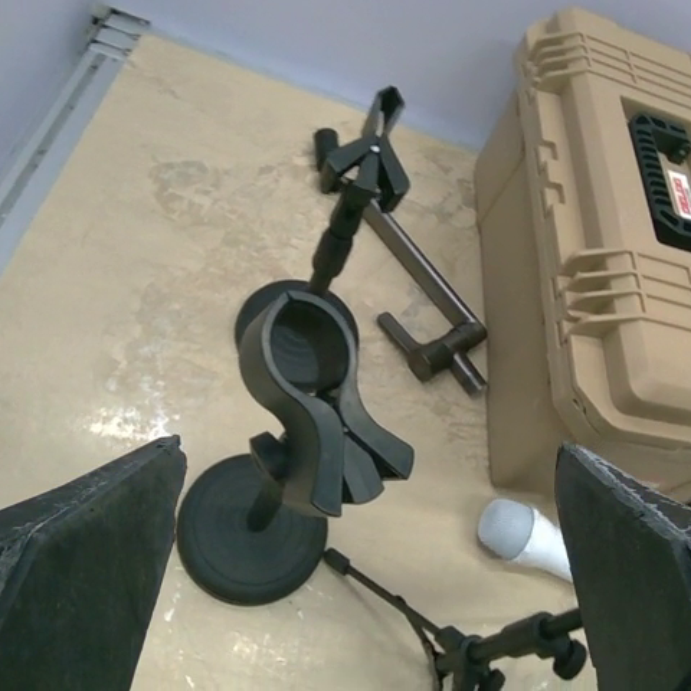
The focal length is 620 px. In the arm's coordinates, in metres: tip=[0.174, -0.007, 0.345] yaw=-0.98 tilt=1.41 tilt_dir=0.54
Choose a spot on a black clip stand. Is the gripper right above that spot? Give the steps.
Black clip stand: at (464, 654)
Spot straight below the gripper: (229, 637)
Offset right in the image ≈ 0.143 m
Offset up in the image ≈ -0.011 m
Image right, in the arm's axes = (cos(yaw), sin(yaw)) = (cos(-0.98), sin(-0.98)) = (0.557, -0.830)
Image up, in the arm's axes = (-sin(yaw), cos(yaw)) = (0.830, 0.557)
Move = offset right × image right + offset up × image up = 0.143 × (0.557, -0.830) + (-0.011) × (0.830, 0.557) = (0.071, -0.125) m
Goal = tip + move = (0.174, -0.007) + (0.071, -0.125) = (0.245, -0.132) m
Length of the move = √(0.071² + (-0.125)²) = 0.144 m
Lined up (within 0.02 m)? 0.144 ≥ 0.02, so no
